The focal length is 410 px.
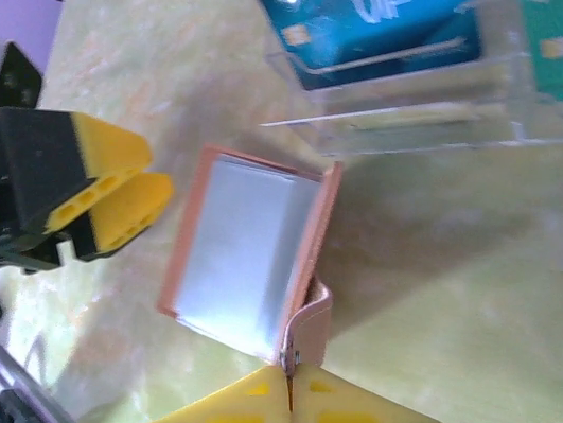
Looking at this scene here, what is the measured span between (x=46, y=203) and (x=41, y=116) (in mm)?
42

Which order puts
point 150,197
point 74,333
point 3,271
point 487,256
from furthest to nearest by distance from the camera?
point 3,271 → point 74,333 → point 150,197 → point 487,256

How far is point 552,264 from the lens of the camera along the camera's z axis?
150 millimetres

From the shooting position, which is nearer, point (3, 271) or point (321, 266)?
point (321, 266)

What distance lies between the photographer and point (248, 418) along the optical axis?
0.230 feet

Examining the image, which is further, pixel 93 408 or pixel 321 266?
pixel 93 408

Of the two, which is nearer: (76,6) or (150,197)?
(150,197)

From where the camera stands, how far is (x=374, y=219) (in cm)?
20.0

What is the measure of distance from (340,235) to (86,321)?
0.261 meters

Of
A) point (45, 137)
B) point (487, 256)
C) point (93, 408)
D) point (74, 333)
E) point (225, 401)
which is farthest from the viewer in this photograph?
point (74, 333)

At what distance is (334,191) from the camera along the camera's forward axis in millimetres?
197

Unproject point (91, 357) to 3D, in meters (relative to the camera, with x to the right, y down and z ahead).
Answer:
(-0.159, 0.122, 0.339)

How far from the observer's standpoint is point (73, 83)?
0.479 meters

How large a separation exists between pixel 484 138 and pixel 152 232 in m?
0.239

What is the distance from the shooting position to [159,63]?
362mm

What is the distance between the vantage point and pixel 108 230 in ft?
0.862

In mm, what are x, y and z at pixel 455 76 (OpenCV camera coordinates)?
(79, -61, 189)

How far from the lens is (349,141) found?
0.219 meters

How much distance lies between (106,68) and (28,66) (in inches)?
7.39

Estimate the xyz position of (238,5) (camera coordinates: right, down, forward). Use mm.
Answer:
(-32, -150, 306)

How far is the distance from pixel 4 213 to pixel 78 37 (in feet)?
1.250

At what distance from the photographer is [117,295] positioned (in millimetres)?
332

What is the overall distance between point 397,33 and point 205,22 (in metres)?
0.210
